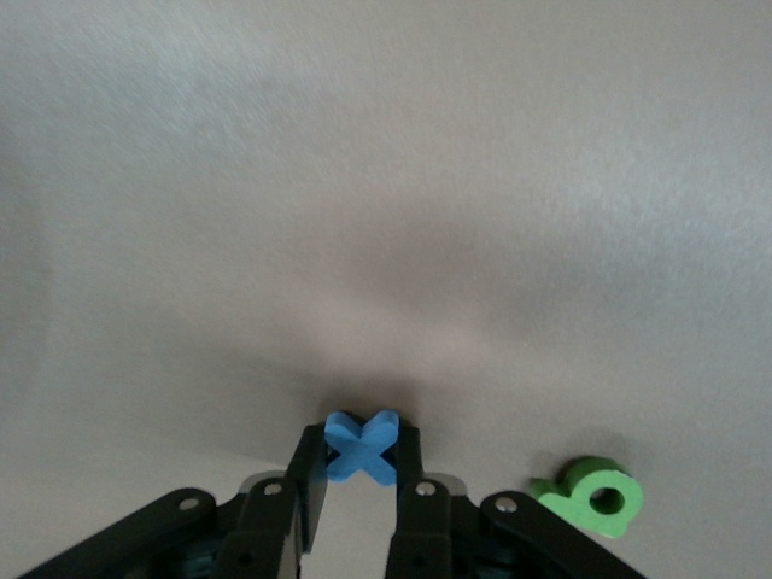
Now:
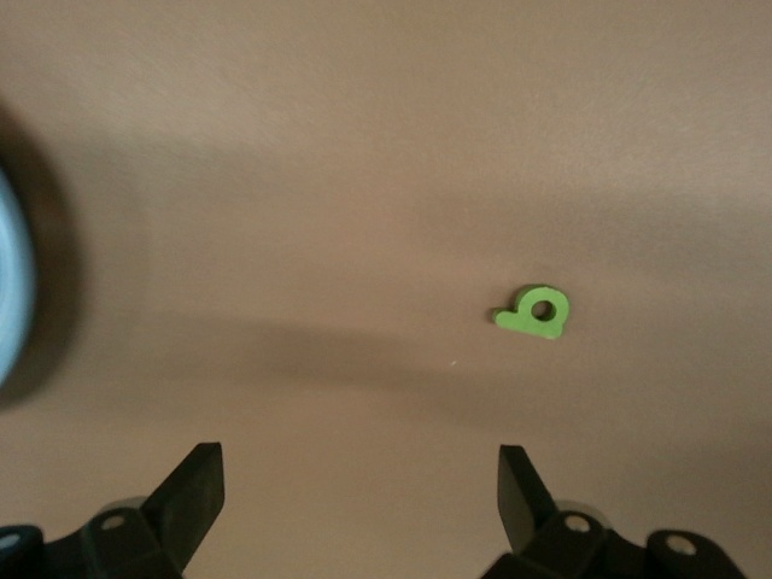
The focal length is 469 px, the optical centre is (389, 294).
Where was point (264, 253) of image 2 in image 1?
[215, 350]
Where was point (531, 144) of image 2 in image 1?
[637, 267]
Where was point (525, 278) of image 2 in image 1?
[586, 447]
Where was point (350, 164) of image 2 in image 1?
[366, 247]
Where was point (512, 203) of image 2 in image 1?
[591, 344]
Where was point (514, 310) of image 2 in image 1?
[565, 492]
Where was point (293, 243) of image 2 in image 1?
[261, 343]
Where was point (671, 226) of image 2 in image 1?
out of view
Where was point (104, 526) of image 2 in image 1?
on the gripper
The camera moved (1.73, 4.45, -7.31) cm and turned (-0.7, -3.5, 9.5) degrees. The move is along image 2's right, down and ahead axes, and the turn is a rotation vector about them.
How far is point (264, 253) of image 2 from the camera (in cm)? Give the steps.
In image 1: (215, 350)
Lens distortion: small
With the camera's turn undone = (215, 350) rotated by (0.7, 3.5, -9.5) degrees = (258, 368)
Disparity in y = 368 - 253 = 115 px
Pixels from centre = 368 - 294 = 74 px
Depth = (focal length * move down - pixels from centre * move ahead) / disparity = (469 * 4.45 - 74 * (-7.31)) / 115 = (2087.05 - (-540.94)) / 115 = 2627.99 / 115 = 22.9 cm
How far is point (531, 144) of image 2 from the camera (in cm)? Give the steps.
In image 1: (637, 267)
Lens distortion: small
With the camera's turn undone = (637, 267) rotated by (0.7, 3.5, -9.5) degrees = (666, 216)
Disparity in x = 666 - 531 = 135 px
Pixels from centre = 666 - 389 = 277 px
Depth = (focal length * move right - pixels from centre * move ahead) / disparity = (469 * 1.73 - 277 * (-7.31)) / 135 = (811.37 - (-2024.87)) / 135 = 2836.24 / 135 = 21.0 cm
